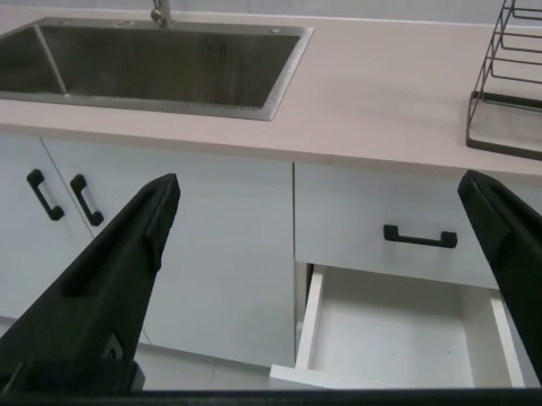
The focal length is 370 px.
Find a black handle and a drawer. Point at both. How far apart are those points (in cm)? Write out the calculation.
Black handle: at (95, 218), depth ≈ 63.6 cm
Drawer: at (401, 332), depth ≈ 72.8 cm
Offset across the image ≈ 59.8 cm
Depth offset = 72.8 - 63.6 = 9.2 cm
Total distance = √(offset across the image² + depth offset²) = √(59.8² + 9.2²) = 60.5 cm
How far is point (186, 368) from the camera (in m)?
1.01
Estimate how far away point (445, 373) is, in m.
0.67
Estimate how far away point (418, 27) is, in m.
0.86
